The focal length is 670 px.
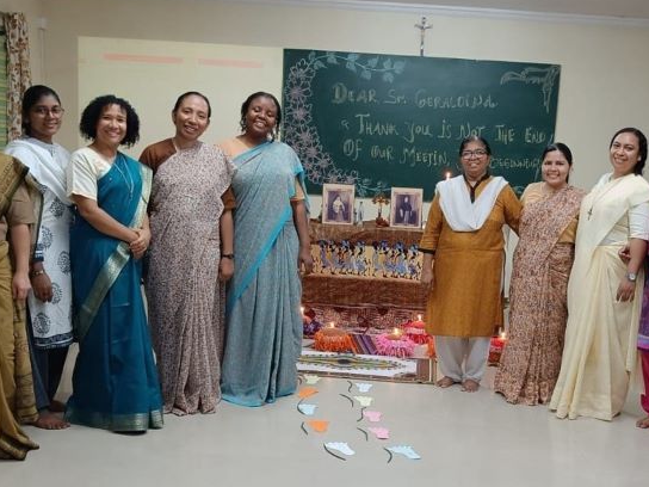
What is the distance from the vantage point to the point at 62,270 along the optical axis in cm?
297

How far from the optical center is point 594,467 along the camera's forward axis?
2.75 m

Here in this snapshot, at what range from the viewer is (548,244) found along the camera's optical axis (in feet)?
10.9

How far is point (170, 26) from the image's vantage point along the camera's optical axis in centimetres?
608

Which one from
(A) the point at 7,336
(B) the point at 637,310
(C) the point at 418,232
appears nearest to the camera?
(A) the point at 7,336

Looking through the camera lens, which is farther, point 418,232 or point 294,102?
point 294,102

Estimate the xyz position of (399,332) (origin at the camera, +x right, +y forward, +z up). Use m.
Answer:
(0.52, 4.56, -0.61)

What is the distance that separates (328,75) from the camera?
6039 mm

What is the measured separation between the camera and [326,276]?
4715mm

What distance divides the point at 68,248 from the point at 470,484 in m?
1.95

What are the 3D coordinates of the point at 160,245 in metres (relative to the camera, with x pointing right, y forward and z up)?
(-0.74, 3.12, -0.01)

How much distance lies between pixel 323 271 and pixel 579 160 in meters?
2.86

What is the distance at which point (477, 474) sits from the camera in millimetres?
2650

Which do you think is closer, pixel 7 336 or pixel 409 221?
pixel 7 336

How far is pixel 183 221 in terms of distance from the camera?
10.1 ft

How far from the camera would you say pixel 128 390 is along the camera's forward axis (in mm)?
2956

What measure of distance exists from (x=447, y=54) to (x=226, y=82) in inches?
78.7

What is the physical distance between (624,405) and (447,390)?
96 centimetres

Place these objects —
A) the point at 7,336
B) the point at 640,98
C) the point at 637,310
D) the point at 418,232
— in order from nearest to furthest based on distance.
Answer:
the point at 7,336 < the point at 637,310 < the point at 418,232 < the point at 640,98

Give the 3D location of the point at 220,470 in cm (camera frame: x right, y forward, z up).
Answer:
(-40, 264, -88)

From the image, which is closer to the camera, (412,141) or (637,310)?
(637,310)

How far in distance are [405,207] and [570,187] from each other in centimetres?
155

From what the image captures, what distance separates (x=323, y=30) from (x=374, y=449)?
4208 millimetres
